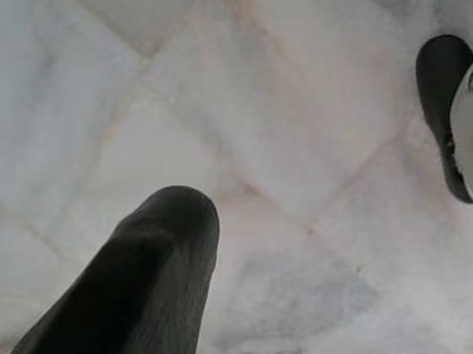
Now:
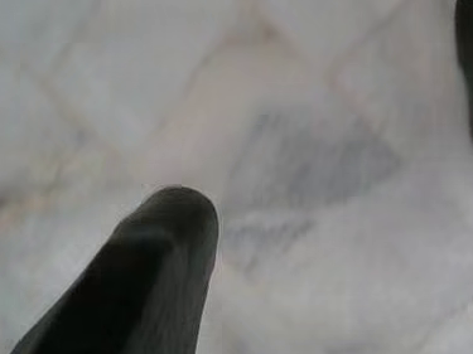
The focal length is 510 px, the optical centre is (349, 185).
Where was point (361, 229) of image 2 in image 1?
[346, 353]
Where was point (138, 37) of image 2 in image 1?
[130, 199]
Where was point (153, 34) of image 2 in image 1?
[144, 196]
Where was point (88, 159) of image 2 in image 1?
hidden
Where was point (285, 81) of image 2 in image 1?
[268, 231]
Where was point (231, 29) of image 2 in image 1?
[215, 189]
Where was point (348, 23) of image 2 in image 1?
[321, 179]
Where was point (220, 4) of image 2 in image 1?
[202, 168]
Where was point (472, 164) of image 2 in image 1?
[442, 294]
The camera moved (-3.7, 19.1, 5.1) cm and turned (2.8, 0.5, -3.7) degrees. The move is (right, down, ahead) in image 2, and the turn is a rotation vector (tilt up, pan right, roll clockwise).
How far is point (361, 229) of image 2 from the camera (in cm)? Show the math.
In image 1: (346, 353)
Lens distortion: small
With the camera's turn undone = (346, 353) rotated by (-2.8, -0.5, 3.7) degrees = (330, 380)
Shift in y = 380 - 229 = 151 px
Pixels from centre = 380 - 185 = 195 px
Depth = (focal length · move down - pixels from centre · move ahead) / shift = (510 · 19.1 - 195 · 5.1) / 151 = (9741 - 994.5) / 151 = 8746.5 / 151 = 57.9 cm
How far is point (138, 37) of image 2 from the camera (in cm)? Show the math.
In image 1: (130, 199)
Lens distortion: small
With the camera's turn undone = (130, 199) rotated by (-2.8, -0.5, 3.7) degrees = (123, 210)
Shift in y = 210 - 37 = 173 px
Pixels from centre = 210 - 185 = 25 px
Depth = (focal length · move down - pixels from centre · move ahead) / shift = (510 · 19.1 - 25 · 5.1) / 173 = (9741 - 127.5) / 173 = 9613.5 / 173 = 55.6 cm
